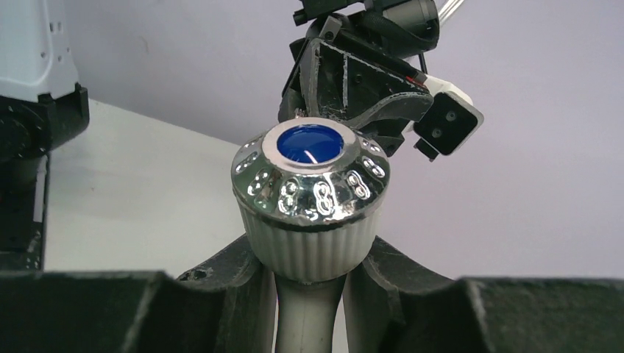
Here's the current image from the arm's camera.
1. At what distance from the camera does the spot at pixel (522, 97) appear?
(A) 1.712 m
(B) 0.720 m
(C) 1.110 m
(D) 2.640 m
B
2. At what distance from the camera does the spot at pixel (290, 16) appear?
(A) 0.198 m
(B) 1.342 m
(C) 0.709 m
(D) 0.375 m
C
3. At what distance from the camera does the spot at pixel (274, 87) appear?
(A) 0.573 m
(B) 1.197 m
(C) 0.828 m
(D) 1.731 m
C
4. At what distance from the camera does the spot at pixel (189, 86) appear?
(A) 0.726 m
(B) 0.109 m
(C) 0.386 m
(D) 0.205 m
A
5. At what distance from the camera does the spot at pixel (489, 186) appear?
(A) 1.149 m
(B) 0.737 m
B
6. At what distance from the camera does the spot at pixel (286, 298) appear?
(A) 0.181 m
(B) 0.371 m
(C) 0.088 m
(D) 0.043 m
C
